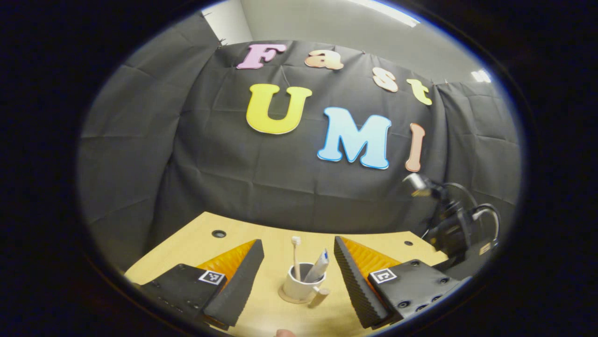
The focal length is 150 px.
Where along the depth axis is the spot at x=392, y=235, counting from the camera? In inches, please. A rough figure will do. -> 28 in
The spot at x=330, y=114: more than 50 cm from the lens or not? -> yes
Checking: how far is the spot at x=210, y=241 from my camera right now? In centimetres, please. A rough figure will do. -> 42 cm
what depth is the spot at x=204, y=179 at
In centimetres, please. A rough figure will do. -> 75 cm
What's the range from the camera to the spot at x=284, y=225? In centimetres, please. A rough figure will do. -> 81 cm
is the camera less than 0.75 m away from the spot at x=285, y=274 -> yes
